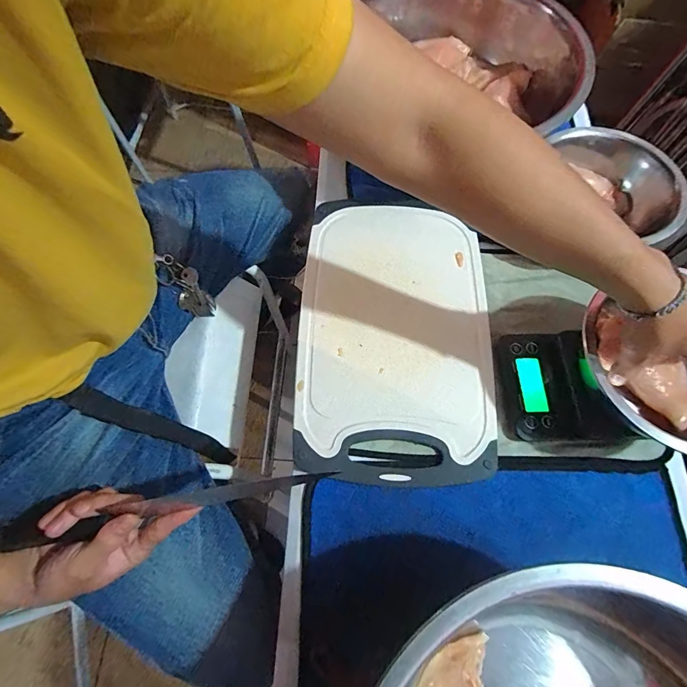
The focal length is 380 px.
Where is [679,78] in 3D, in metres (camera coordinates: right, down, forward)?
(0.623, -0.491, 0.703)

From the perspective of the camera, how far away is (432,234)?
1.735 feet

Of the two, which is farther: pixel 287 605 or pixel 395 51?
pixel 287 605

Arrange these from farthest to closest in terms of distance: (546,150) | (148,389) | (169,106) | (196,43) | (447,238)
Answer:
(169,106)
(447,238)
(148,389)
(546,150)
(196,43)

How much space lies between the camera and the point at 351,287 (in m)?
0.496

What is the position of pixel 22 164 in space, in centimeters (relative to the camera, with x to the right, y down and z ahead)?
(-16.8, -9.4, 19.7)

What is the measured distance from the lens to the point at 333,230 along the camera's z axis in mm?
528

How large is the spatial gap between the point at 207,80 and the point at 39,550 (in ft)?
1.341

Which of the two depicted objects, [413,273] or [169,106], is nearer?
[413,273]

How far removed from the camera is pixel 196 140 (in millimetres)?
1363

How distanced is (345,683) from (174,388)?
14.71 inches

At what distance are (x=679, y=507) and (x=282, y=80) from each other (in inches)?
21.35

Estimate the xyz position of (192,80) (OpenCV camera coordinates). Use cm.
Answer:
(-8.1, -14.2, 20.4)

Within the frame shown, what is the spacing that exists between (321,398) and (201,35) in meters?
0.341

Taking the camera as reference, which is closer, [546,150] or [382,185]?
[546,150]

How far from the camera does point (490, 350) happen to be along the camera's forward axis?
46.7 cm

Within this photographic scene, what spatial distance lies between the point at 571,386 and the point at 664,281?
0.564 feet

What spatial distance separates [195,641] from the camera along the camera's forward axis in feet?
1.210

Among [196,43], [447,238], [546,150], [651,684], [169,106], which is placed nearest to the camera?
[196,43]

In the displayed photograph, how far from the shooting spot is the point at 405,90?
0.228 meters

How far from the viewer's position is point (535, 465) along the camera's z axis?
0.418 m

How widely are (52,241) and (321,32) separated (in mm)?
202

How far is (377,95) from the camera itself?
0.226 m
